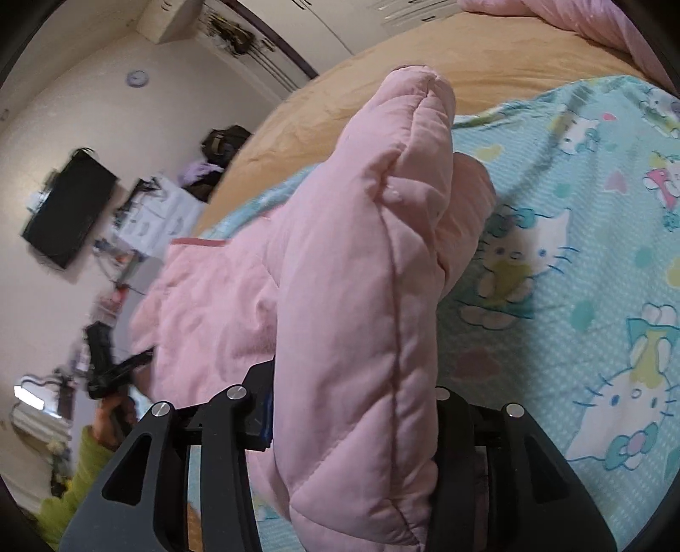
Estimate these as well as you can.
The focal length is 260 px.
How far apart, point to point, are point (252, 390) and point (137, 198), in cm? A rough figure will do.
182
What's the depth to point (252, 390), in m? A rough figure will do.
0.08
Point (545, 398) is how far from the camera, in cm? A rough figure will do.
10
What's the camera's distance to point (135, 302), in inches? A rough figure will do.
45
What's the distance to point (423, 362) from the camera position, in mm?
61
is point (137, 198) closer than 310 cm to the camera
yep
